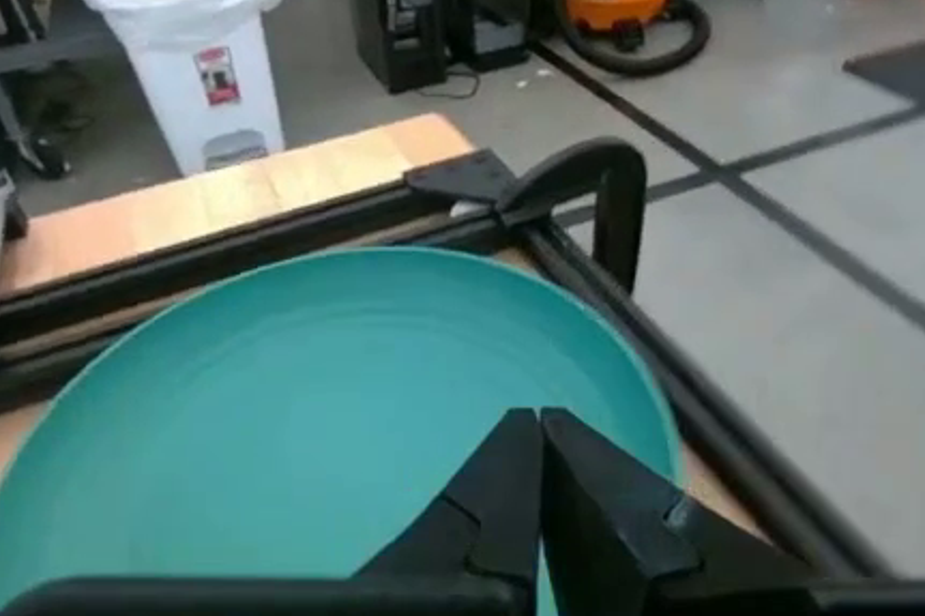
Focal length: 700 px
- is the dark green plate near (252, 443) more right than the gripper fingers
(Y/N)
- N
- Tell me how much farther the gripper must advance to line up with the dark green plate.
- 16.4cm
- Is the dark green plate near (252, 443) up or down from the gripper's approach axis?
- down
